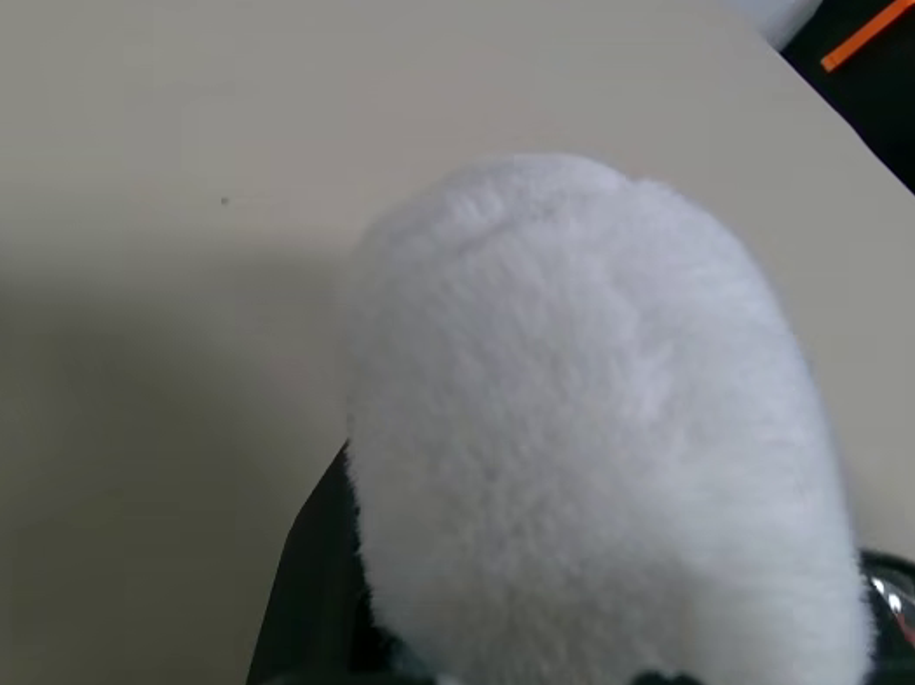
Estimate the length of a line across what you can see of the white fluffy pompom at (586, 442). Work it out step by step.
Actual span ≈ 5.3 cm
Edge pixels: (347, 450), (830, 435)
Span in pixels = √((830 - 347)² + (450 - 435)²) = 483 px
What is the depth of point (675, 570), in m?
0.06
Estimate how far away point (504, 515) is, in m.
0.07
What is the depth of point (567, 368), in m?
0.07
